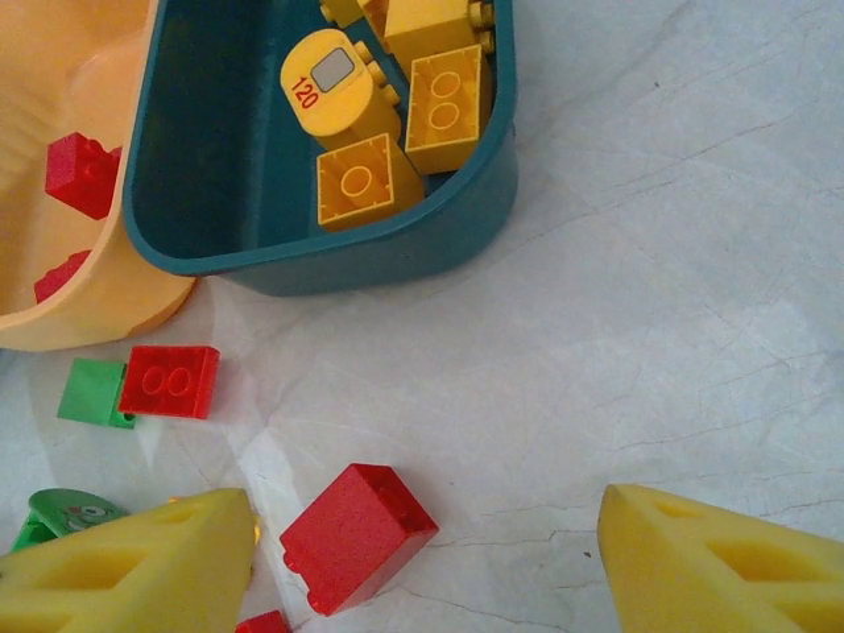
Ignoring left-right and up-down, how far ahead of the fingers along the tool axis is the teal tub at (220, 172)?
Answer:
0.20 metres.
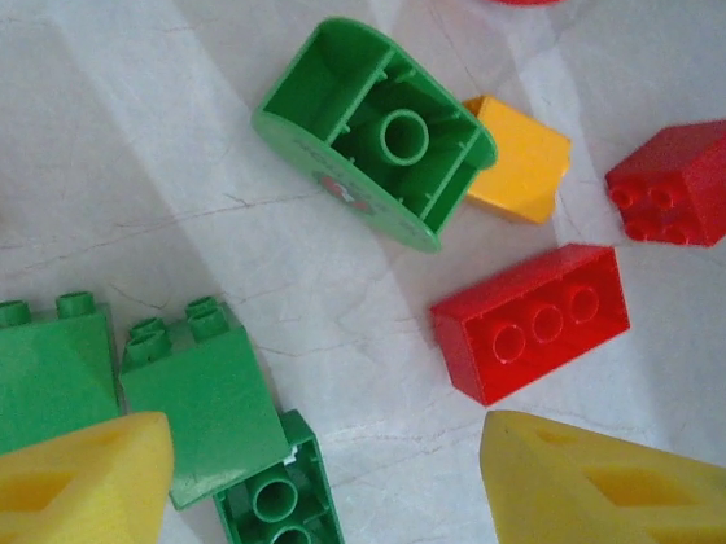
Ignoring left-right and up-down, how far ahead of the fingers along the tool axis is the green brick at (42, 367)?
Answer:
0.03 metres.
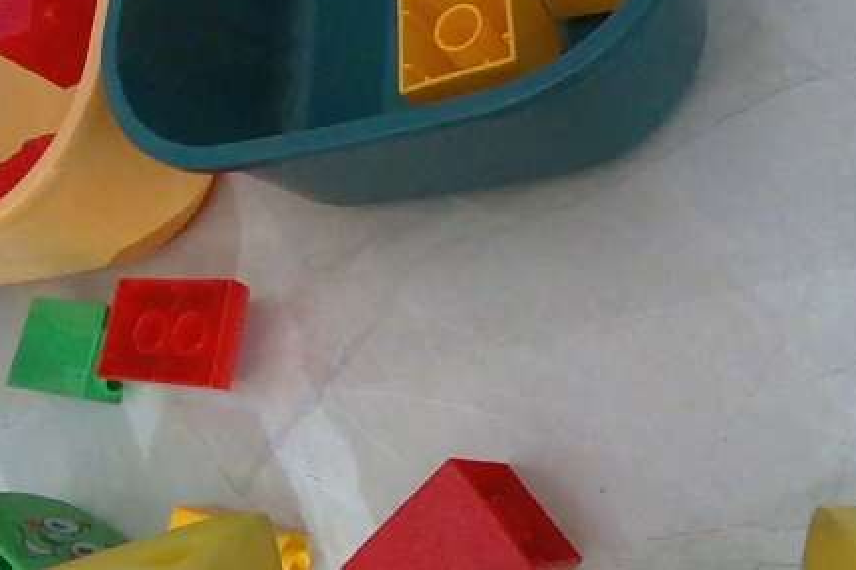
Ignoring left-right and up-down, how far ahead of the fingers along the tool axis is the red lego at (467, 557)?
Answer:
0.05 metres.
